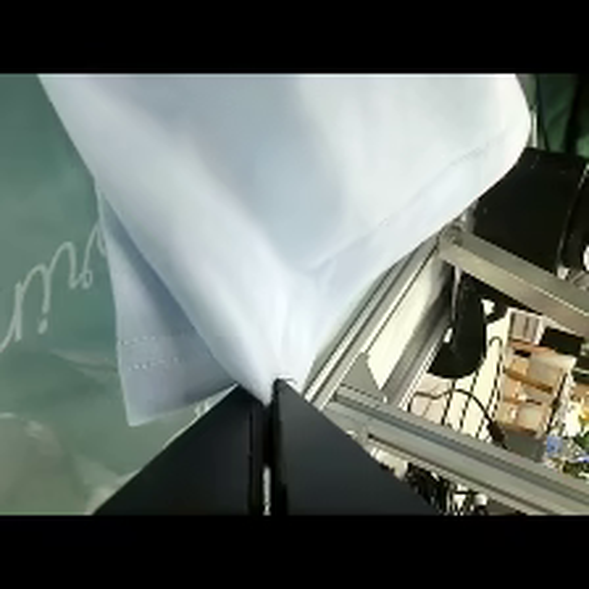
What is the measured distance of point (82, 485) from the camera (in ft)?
0.734

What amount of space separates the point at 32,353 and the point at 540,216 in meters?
0.453

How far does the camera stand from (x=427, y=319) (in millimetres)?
558

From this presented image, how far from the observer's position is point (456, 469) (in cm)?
33.8

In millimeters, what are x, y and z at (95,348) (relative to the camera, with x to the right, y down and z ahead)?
(-59, 14, 208)

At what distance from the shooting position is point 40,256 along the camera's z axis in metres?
0.178

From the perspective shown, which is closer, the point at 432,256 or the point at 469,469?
the point at 469,469

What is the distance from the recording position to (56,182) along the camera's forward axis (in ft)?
0.574

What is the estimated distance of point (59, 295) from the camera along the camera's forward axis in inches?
7.42

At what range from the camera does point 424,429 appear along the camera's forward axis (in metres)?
0.357

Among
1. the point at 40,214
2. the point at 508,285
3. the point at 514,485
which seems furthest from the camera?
the point at 508,285

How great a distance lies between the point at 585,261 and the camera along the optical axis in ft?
1.694

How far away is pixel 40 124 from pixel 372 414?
0.264 meters

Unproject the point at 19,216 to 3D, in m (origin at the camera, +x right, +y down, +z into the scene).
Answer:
(-0.068, -0.023, 0.168)

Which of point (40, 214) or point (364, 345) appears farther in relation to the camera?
point (364, 345)

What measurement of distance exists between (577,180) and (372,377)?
0.855ft

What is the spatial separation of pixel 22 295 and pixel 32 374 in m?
0.026

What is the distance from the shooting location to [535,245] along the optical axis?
20.65 inches

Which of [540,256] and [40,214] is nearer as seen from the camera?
[40,214]

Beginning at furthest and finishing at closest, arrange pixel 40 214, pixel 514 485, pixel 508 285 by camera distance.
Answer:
pixel 508 285
pixel 514 485
pixel 40 214

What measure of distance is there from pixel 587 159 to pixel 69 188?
480 mm

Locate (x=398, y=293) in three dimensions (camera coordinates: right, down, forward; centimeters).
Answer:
(9.0, -0.8, 45.8)

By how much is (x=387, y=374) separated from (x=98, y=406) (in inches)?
12.90
